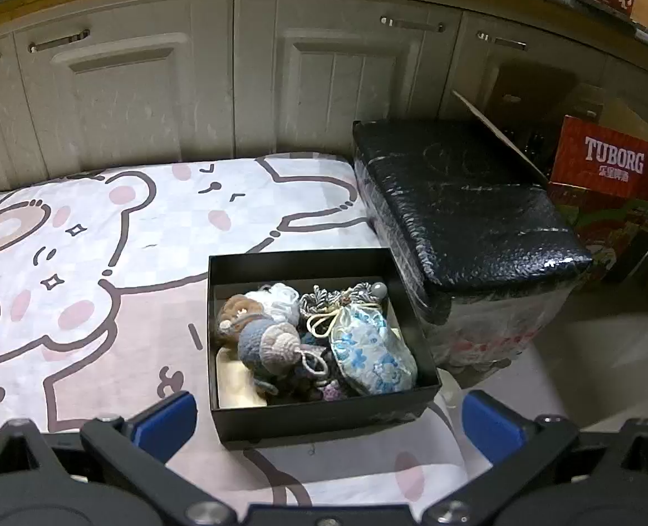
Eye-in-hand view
The scene depth at pixel (551,19) is 50.2 centimetres.
The front-to-back separation from pixel (281,318) back to pixel (548,241) is 8.1 centimetres.
Measured from the camera, pixel (331,482) is 31.1 centimetres away.
The distance between the camera and pixel (533,18) comes out to 50.2 centimetres.
distance from pixel (331,482) to pixel (281,318) is roughly 15.2 centimetres
